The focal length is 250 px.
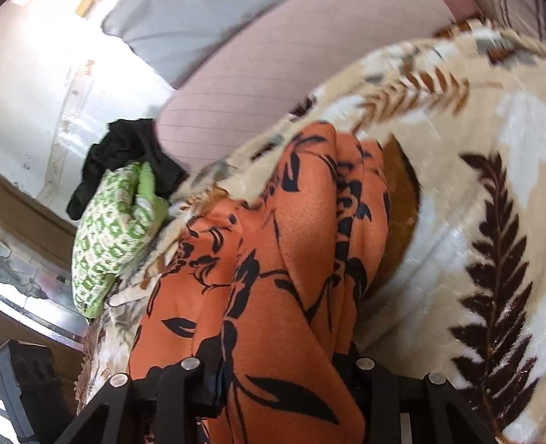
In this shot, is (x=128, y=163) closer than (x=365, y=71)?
No

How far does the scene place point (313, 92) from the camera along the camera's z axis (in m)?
0.354

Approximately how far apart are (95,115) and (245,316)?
975 millimetres

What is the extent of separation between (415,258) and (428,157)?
96 mm

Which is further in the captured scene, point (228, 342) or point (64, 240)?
point (64, 240)

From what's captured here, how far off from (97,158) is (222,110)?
417 millimetres

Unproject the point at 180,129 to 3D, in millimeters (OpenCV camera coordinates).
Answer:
(-189, -195, 457)

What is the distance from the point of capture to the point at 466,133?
159mm

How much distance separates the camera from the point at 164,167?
49.0cm

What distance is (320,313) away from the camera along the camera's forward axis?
0.275 feet

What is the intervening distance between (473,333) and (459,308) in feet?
0.064

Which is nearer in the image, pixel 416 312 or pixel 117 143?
pixel 416 312

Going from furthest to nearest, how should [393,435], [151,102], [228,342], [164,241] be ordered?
[151,102] > [164,241] > [228,342] > [393,435]

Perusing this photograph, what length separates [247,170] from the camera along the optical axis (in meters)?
0.379

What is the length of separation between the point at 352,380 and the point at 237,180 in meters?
0.354

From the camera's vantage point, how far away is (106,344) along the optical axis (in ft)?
1.610

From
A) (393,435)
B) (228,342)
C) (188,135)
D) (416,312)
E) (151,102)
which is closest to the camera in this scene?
(393,435)

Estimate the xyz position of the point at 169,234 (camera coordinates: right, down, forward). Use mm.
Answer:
(-225, 22, 499)

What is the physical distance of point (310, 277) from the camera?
0.288ft

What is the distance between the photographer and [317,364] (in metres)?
0.063

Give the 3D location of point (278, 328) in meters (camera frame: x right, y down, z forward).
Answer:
(0.002, 0.033, 0.071)

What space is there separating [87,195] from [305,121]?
582 millimetres

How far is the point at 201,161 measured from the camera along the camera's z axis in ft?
1.557
